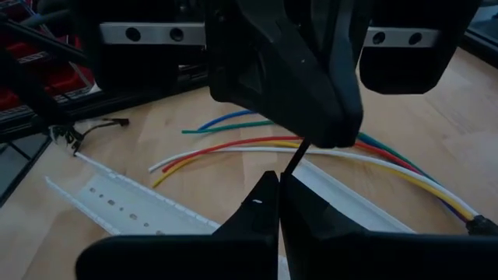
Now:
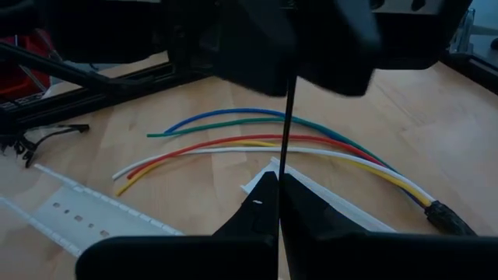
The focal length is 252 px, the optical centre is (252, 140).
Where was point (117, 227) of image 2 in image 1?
[153, 216]
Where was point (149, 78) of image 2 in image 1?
[186, 76]
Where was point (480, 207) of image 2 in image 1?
out of view
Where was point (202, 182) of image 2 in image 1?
[233, 179]
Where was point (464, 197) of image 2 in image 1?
out of view
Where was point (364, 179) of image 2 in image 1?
[399, 186]
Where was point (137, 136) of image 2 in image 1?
[172, 132]
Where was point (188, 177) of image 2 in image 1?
[220, 174]
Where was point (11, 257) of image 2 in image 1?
[62, 234]
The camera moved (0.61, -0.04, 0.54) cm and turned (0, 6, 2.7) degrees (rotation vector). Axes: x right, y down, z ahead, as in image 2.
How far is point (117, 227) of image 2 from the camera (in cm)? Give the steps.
In image 1: (153, 216)
Lens distortion: small
Corrected for the turn = (153, 216) rotated by (0, -6, -2.7) degrees = (125, 225)
Parallax in x = 125 − 117 = 8 px, too small to triangulate
Estimated depth ≈ 27.2 cm
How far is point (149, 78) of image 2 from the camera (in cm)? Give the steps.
In image 1: (186, 76)
Lens distortion: small
Corrected for the turn = (186, 76) rotated by (0, -6, -2.7) degrees = (154, 78)
Parallax in x = 154 − 149 = 5 px, too small to triangulate
Estimated depth ≈ 46.2 cm
